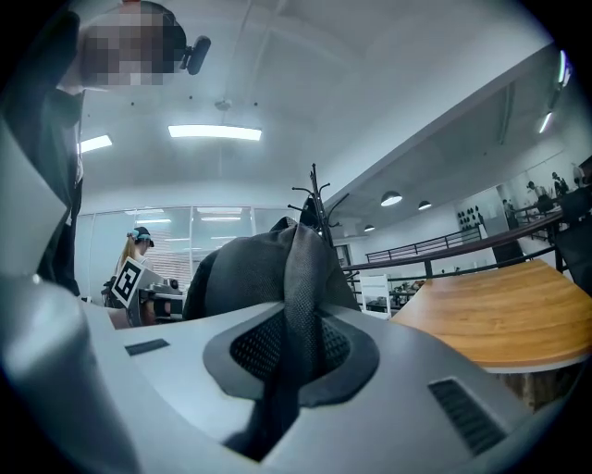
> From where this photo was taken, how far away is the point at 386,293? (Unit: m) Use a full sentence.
The point at 386,293 has a depth from the camera of 1.27 metres.
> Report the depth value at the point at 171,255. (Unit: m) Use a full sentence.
The scene depth at the point at 171,255 is 1.85 metres.
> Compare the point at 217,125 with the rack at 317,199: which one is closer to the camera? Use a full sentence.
Looking at the point at 217,125 and the rack at 317,199, what sits nearer the lens is the rack at 317,199.
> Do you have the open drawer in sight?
No
